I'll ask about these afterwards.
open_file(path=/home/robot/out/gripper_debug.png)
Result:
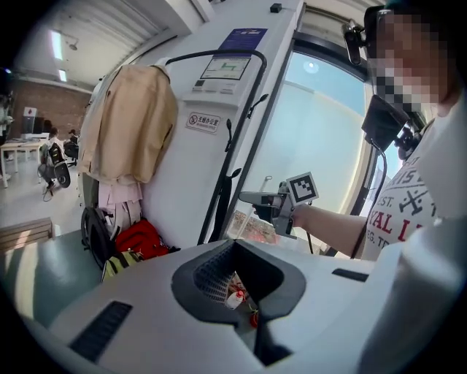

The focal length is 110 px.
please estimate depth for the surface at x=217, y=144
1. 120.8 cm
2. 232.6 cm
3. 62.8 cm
3
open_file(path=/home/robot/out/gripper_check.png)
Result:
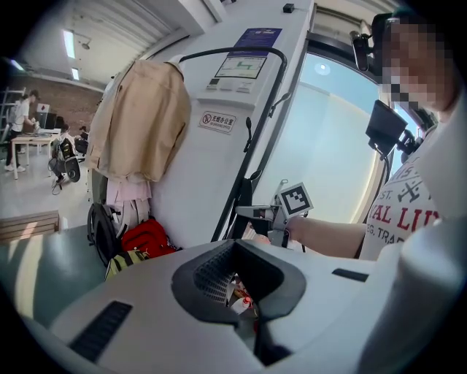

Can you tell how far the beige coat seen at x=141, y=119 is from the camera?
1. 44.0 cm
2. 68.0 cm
1
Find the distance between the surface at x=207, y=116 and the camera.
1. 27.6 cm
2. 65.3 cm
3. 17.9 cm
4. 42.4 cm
2
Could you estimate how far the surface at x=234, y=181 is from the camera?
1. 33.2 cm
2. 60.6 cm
2
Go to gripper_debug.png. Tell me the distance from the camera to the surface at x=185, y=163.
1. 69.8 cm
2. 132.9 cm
1
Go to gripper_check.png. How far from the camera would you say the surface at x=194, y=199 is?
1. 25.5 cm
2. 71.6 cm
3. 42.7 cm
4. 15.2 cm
2
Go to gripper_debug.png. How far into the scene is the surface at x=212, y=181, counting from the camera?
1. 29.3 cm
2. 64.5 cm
2
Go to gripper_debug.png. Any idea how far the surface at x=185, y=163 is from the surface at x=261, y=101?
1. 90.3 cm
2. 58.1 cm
2
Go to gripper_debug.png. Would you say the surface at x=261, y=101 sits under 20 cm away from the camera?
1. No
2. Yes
1
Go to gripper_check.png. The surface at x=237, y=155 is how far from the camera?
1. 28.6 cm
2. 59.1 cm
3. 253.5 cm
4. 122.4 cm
2
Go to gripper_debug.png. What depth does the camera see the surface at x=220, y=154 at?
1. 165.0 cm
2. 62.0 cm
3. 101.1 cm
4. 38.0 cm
2
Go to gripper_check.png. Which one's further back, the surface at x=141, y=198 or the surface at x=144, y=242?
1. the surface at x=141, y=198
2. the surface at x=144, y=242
1
